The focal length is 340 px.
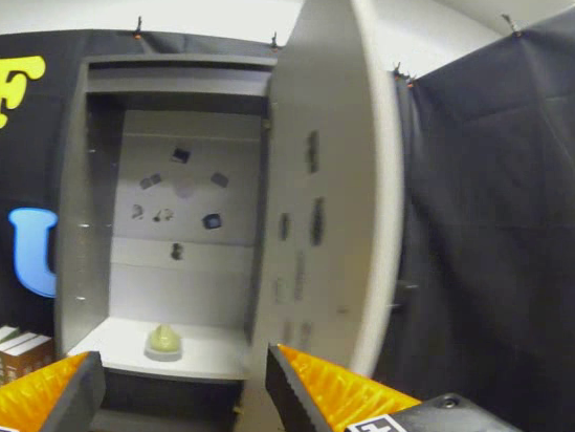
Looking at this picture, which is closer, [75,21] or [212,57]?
[212,57]

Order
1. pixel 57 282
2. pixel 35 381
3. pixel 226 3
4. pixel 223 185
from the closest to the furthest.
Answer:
pixel 35 381 < pixel 57 282 < pixel 223 185 < pixel 226 3

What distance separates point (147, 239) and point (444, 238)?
36.25 inches

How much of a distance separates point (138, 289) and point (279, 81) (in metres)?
0.638

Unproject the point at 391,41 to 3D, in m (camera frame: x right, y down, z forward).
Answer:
(0.560, -0.913, 1.393)

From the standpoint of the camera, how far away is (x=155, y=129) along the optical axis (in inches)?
31.48

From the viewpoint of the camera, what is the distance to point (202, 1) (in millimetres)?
1120

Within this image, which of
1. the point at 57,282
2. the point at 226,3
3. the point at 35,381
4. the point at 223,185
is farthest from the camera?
the point at 226,3

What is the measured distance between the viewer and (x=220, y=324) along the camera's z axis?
2.701 ft

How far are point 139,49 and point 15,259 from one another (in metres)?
0.867

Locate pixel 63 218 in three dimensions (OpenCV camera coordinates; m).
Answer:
(-0.357, 0.006, 0.468)

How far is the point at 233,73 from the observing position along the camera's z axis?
557mm

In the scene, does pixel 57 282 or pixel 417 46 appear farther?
pixel 417 46

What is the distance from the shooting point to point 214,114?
0.838 metres

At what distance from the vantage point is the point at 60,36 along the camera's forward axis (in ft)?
2.747

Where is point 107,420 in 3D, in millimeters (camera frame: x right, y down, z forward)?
(-329, 499, 519)

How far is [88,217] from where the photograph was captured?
58.4cm

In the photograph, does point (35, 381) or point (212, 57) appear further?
point (212, 57)

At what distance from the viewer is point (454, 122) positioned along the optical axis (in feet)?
3.647

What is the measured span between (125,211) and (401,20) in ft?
5.499

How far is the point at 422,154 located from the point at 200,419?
3.766 feet

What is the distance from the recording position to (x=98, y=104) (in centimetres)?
57.6

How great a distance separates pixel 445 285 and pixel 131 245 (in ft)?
3.176
